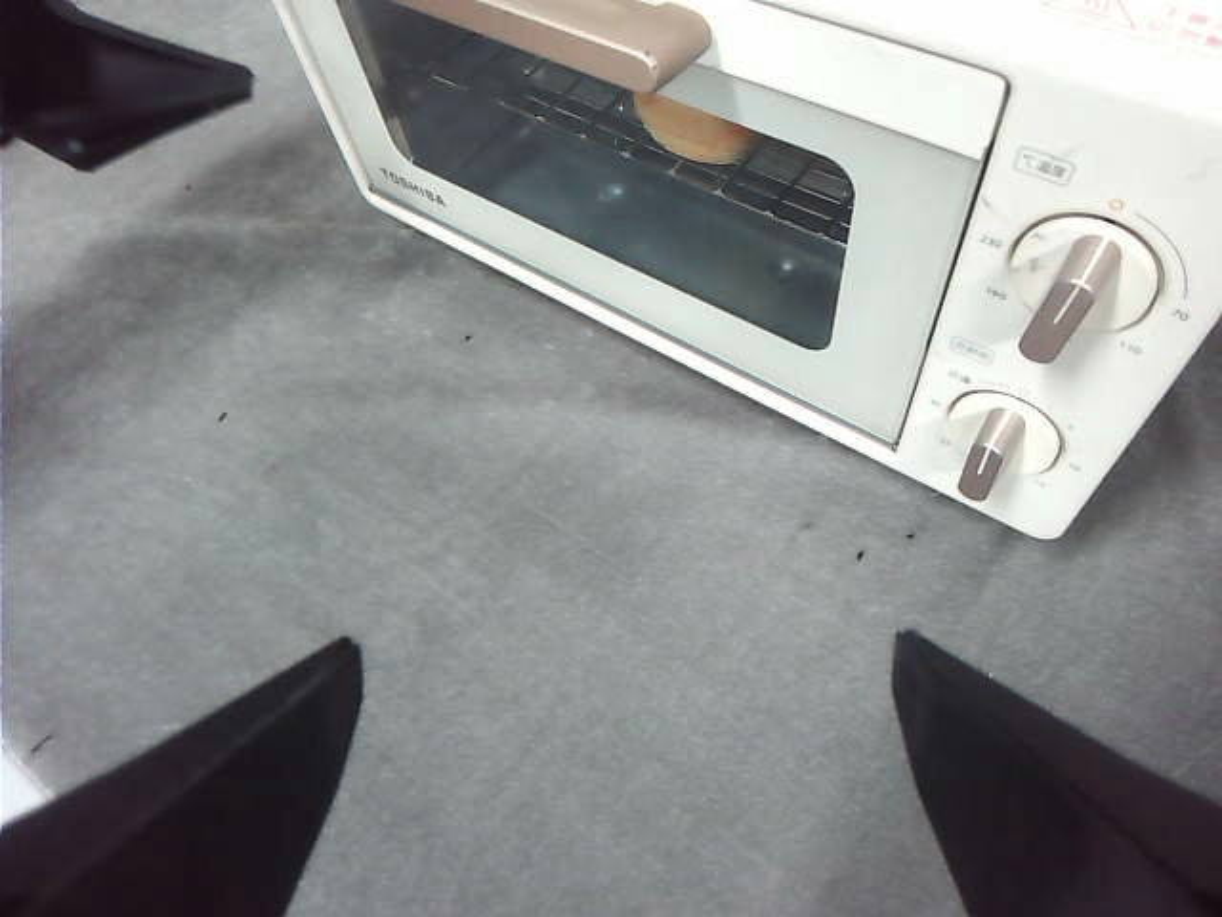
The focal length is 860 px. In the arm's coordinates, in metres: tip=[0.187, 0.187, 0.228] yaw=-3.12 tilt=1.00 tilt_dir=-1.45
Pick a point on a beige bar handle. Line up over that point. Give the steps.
Beige bar handle: pixel (631, 42)
Where the gripper would land: (718, 904)
Gap right in the picture ≈ -0.002 m
Gap up in the picture ≈ 0.175 m
Picture right, in the arm's axes = (cos(yaw), sin(yaw)) = (cos(-3.12), sin(-3.12)) = (-1.000, -0.022)
Picture up, in the arm's axes = (-sin(yaw), cos(yaw)) = (0.022, -1.000)
Move = gap right * picture right + gap up * picture up = -0.002 * (-1.000, -0.022) + 0.175 * (0.022, -1.000) = (0.006, -0.175) m
New position = tip + move = (0.187, 0.187) + (0.006, -0.175) = (0.193, 0.012) m
Length of the move = sqrt(0.006^2 + (-0.175)^2) = 0.175 m
Already lined up (within 0.02 m)? 0.175 >= 0.02, so no
